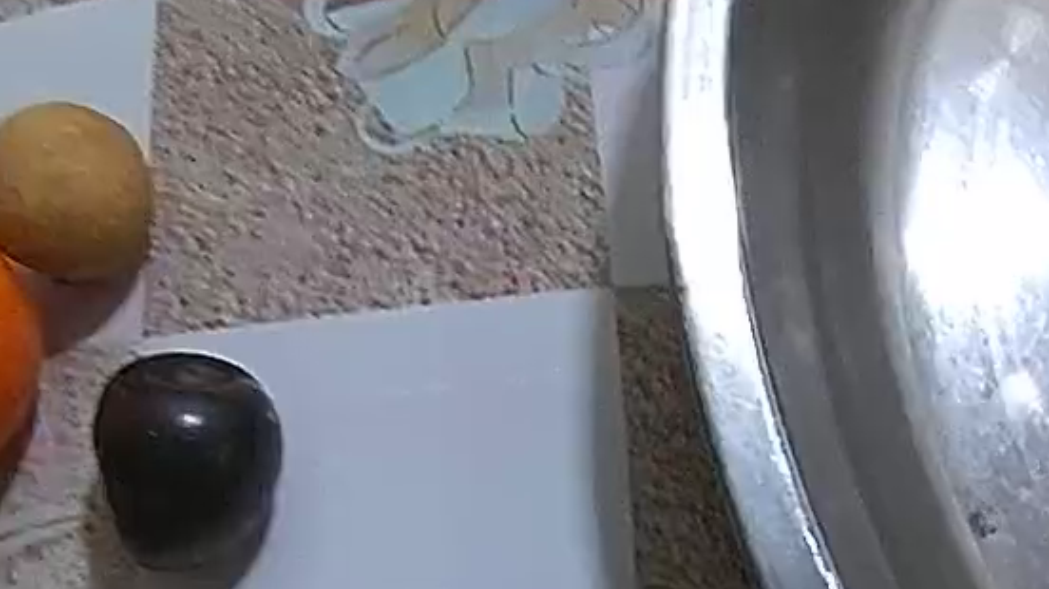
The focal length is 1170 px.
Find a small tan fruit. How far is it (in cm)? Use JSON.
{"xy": [59, 179], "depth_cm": 14.7}
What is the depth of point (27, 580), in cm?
15.9
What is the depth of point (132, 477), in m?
0.137
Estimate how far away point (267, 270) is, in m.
0.162
